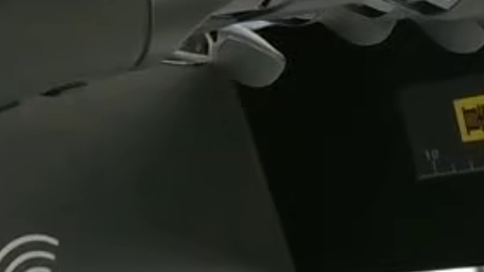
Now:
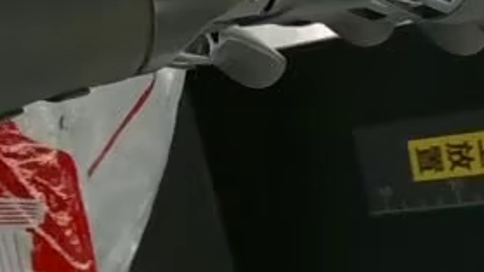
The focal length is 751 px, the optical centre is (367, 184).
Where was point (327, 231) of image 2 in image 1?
[374, 197]
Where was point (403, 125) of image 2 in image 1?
[448, 84]
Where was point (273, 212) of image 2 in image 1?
[319, 180]
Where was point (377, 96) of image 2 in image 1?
[419, 55]
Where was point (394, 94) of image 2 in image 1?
[437, 52]
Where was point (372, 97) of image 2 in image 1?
[413, 57]
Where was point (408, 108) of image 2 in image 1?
[452, 66]
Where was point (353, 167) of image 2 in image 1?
[397, 130]
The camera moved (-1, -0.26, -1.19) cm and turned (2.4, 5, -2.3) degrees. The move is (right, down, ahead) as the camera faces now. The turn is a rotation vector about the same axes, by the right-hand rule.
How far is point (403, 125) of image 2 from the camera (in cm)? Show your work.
In image 1: (448, 84)
Lens distortion: small
Corrected for the turn = (448, 84) rotated by (-2.4, -5, 2.3) degrees = (385, 118)
Parallax in x = 385 − 403 = -18 px
Pixels from centre = 385 − 367 = 18 px
Depth = (focal length × move right − pixels from centre × move ahead) / parallax = (751 × (-1) − 18 × (-1.19)) / (-18) = (-751 − (-21.42)) / (-18) = -729.58 / (-18) = 40.5 cm
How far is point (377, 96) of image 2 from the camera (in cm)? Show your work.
In image 1: (419, 55)
Lens distortion: small
Corrected for the turn = (419, 55) rotated by (-2.4, -5, 2.3) degrees = (358, 88)
Parallax in x = 358 − 377 = -19 px
Pixels from centre = 358 − 367 = -9 px
Depth = (focal length × move right − pixels from centre × move ahead) / parallax = (751 × (-1) − (-9) × (-1.19)) / (-19) = (-751 − 10.71) / (-19) = -761.71 / (-19) = 40.1 cm
